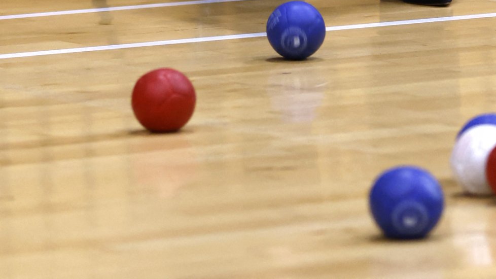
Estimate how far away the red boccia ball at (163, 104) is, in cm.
802.8
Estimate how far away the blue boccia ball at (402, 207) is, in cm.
755.4
